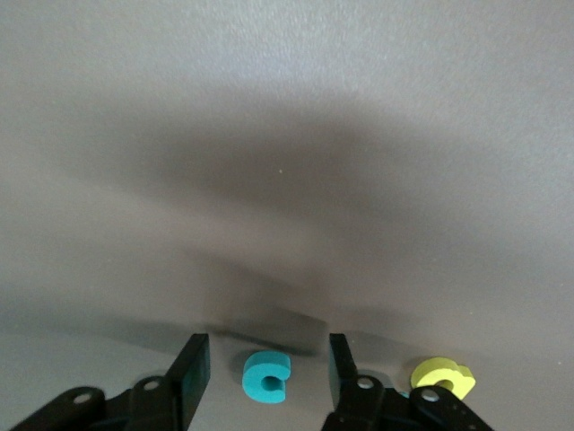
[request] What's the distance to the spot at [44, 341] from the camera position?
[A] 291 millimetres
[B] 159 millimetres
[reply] [B]
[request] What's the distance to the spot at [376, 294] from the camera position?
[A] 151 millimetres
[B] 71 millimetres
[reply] [A]
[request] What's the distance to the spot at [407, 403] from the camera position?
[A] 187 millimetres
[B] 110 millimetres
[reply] [B]
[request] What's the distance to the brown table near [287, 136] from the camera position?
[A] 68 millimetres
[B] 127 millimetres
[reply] [B]
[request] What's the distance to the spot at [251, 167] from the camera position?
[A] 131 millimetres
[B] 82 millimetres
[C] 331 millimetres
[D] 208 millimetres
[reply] [A]
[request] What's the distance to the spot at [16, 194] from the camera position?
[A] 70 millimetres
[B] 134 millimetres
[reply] [B]
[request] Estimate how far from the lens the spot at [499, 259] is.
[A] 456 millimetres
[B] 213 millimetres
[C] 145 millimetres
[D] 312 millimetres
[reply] [C]
